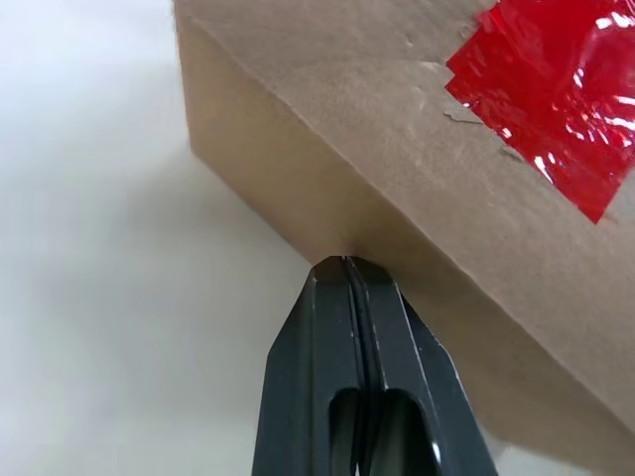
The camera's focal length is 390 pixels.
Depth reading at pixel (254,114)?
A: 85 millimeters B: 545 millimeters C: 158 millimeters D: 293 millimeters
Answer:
A
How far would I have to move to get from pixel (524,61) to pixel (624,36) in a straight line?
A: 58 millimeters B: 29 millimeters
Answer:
B
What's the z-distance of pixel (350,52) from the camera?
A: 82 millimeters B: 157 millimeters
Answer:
A
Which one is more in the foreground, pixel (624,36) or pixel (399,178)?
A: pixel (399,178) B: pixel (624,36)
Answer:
A
